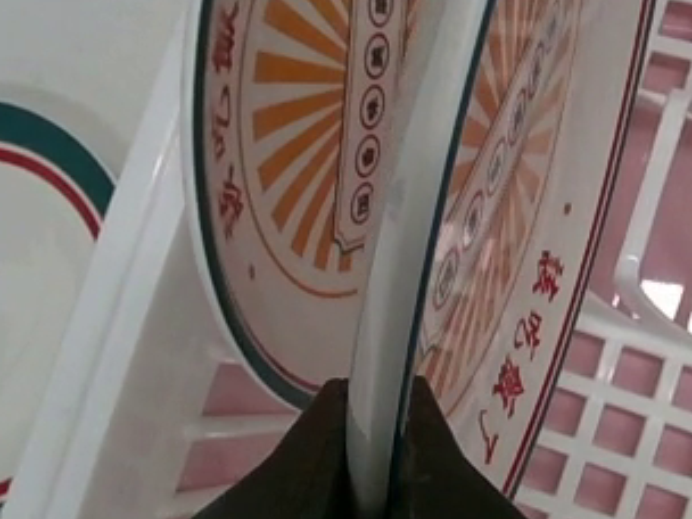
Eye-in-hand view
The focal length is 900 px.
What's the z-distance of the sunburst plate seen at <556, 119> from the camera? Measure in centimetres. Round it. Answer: ~19 cm.
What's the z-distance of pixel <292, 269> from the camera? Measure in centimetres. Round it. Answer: ~21 cm.
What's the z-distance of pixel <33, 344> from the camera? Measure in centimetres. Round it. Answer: ~35 cm.
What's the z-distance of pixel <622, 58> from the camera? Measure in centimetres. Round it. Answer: ~21 cm.
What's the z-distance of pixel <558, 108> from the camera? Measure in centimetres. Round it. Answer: ~19 cm.
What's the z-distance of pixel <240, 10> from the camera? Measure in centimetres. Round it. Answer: ~17 cm.
